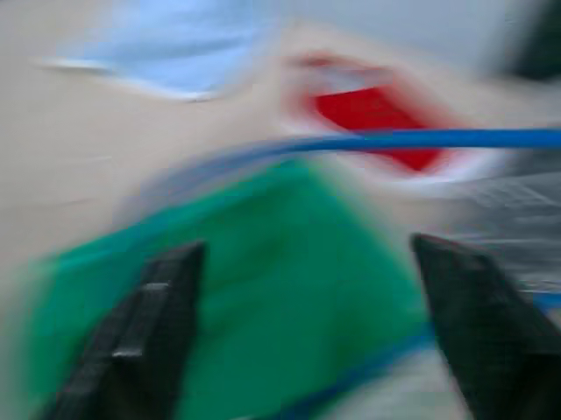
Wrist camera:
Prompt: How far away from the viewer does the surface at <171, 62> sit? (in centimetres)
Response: Around 37.7 centimetres

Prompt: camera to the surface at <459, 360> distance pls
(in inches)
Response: Around 3.0 inches

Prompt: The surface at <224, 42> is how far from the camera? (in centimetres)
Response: Around 39.3 centimetres

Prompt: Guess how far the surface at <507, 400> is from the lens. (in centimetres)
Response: Around 6.4 centimetres

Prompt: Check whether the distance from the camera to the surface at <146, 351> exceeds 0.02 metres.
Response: Yes

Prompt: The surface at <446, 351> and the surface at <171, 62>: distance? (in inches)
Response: Around 15.2 inches

